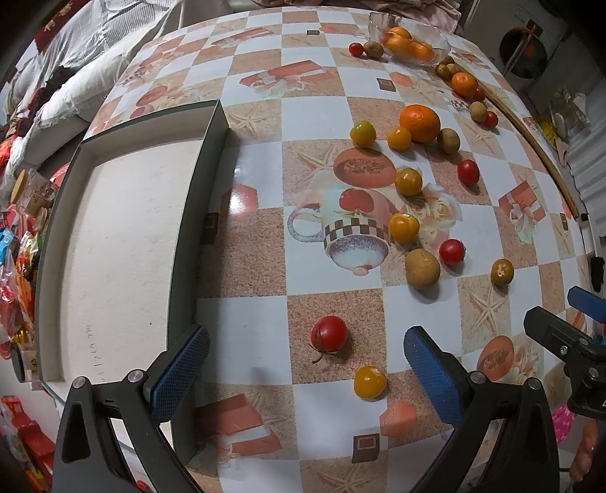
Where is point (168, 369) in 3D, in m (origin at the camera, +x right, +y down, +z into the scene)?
(-0.051, 0.042, 0.070)

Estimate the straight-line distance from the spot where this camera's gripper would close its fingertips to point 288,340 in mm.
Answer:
28

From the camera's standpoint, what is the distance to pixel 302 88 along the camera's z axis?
0.647 ft

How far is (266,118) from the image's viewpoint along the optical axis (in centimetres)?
18.8

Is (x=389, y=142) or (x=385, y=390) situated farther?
(x=389, y=142)

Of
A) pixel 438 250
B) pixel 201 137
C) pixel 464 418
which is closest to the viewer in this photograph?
pixel 464 418

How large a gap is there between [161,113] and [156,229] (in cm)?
11.5

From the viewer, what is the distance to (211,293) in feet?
0.51

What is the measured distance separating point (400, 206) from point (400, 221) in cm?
2.8

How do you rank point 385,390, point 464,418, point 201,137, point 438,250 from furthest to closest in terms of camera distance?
point 201,137, point 438,250, point 385,390, point 464,418

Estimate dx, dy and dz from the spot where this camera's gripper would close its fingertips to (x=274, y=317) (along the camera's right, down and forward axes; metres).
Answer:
(-0.020, 0.005, 0.021)

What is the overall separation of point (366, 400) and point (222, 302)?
0.12 meters

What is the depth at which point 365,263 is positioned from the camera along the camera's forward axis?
6.26 inches

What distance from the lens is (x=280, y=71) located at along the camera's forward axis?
206 mm

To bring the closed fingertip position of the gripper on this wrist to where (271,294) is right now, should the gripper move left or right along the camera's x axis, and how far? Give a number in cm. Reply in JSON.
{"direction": "left", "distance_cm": 2.3}

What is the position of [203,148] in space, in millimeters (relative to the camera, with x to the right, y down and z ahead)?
(-73, -80, 144)

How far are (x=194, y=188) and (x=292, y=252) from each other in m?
0.08

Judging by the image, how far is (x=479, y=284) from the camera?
6.05 inches

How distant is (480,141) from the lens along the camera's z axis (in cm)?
18.7

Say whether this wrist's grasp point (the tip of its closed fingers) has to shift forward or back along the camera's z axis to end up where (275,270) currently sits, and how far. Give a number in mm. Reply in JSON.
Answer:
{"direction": "forward", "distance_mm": 28}

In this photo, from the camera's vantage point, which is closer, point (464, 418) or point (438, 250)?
point (464, 418)

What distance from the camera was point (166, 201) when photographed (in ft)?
0.55

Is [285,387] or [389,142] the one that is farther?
[389,142]

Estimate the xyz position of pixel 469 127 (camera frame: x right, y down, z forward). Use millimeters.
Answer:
(192, -154, 191)

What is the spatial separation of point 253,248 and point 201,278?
0.146ft

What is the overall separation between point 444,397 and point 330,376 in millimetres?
91

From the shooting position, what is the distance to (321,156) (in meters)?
0.18
